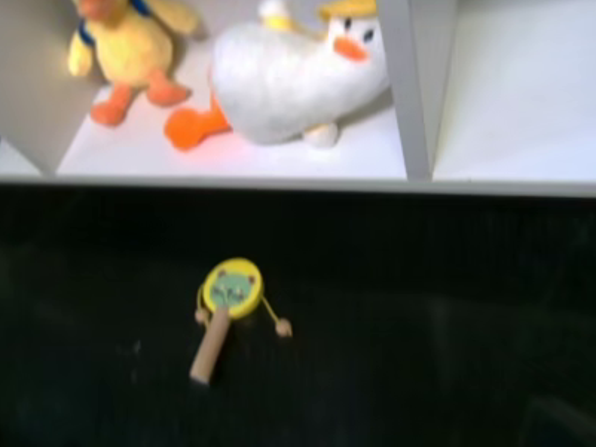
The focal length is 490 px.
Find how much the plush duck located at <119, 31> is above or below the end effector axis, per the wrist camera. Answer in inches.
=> 1.8 inches up in the tool frame.
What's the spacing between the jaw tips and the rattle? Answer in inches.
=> Around 11.3 inches, I'd say.
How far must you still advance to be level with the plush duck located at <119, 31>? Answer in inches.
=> 13.9 inches along the approach axis.
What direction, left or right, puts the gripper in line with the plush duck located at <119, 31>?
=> Left, that's it.
